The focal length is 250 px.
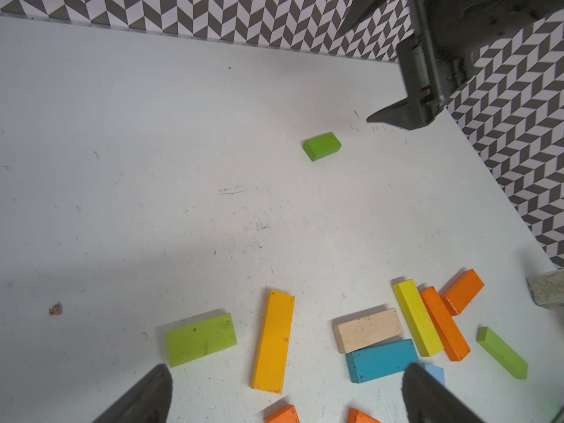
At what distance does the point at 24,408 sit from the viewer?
170mm

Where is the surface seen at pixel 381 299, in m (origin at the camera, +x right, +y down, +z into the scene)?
(0.130, 0.108, 0.323)

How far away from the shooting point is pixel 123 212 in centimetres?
26.2

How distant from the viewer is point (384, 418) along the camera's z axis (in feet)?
0.835

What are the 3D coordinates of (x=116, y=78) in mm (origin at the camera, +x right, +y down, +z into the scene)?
(-230, -172, 347)

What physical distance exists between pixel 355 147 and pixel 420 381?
415mm

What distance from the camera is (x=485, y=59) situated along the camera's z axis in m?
0.621

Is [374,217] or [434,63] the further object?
[374,217]

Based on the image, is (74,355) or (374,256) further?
(374,256)

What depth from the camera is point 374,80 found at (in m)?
0.589

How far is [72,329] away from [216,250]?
14.2 centimetres

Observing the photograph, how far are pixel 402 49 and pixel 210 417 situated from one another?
34.8 cm

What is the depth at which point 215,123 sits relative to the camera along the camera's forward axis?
371 mm

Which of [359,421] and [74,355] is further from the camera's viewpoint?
[359,421]

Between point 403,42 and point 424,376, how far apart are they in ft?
0.807

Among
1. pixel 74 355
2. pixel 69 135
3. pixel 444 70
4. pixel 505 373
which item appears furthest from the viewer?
pixel 505 373

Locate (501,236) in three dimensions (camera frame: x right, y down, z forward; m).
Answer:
(0.410, 0.045, 0.475)

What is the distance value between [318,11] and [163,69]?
1.026 ft

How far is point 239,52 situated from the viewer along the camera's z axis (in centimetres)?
45.8

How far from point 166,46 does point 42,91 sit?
18.1 centimetres

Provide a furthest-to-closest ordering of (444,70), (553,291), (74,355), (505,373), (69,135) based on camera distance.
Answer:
(553,291), (505,373), (69,135), (444,70), (74,355)

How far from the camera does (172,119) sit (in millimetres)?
347

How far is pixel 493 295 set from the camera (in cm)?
39.6
